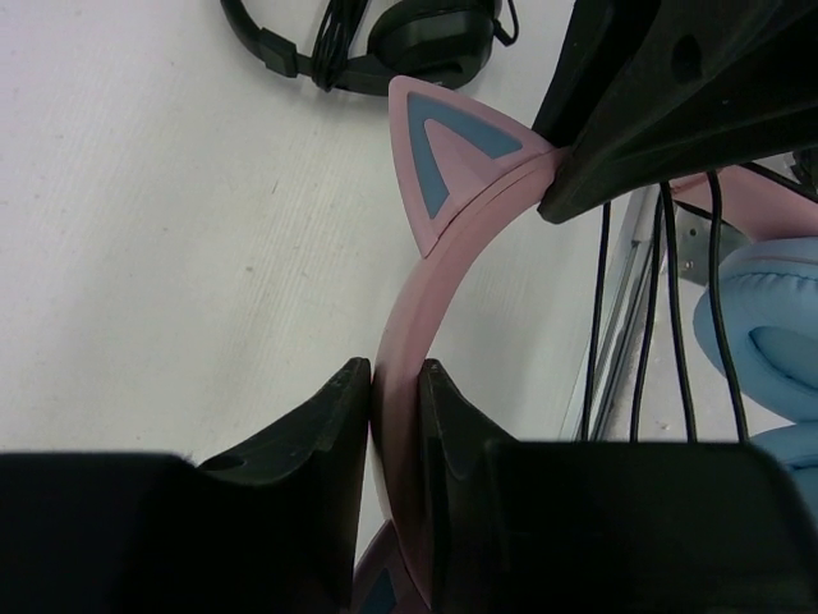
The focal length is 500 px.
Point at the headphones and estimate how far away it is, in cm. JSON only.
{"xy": [436, 41], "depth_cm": 32.5}
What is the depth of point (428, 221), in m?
0.135
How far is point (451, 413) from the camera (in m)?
0.099
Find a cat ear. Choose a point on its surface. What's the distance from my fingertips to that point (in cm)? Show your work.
Where the fingertips would meet: pixel (392, 368), depth: about 14.9 cm
Cat ear: pixel (455, 146), depth: about 14.1 cm
Ahead = object depth - fingertip depth = 14.1 - 14.9 = -0.8 cm
Right of the fingertips: about 1.8 cm
Down from the fingertips: about -6.4 cm
Total distance = sqrt(ahead^2 + right^2 + down^2) = sqrt((-0.8)^2 + 1.8^2 + (-6.4)^2) = 6.7 cm
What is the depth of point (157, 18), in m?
0.355
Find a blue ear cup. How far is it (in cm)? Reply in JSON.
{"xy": [768, 278], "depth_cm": 16.6}
